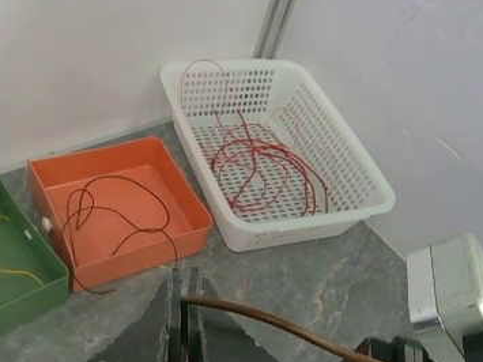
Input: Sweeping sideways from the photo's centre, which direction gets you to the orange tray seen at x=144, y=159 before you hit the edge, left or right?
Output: left
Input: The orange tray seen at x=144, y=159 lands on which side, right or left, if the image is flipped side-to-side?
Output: right
